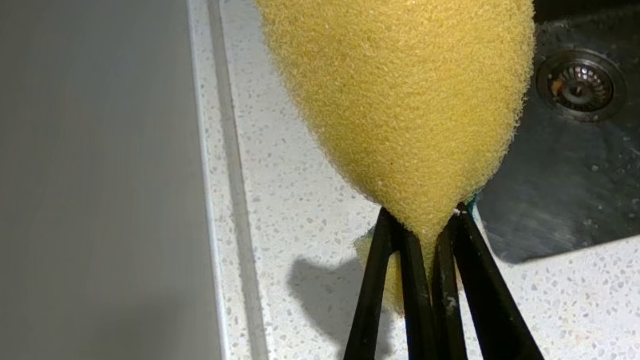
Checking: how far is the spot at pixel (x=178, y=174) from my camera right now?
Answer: 12.1 inches
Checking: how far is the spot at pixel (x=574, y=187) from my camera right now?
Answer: 22.9 inches
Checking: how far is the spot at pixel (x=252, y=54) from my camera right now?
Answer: 17.1 inches
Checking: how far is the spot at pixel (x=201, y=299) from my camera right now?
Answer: 11.3 inches
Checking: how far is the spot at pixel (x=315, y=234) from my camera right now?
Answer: 13.9 inches
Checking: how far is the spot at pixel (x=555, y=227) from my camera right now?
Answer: 21.9 inches
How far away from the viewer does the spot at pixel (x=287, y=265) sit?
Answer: 13.5 inches
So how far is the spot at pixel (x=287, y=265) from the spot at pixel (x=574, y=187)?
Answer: 15.8 inches
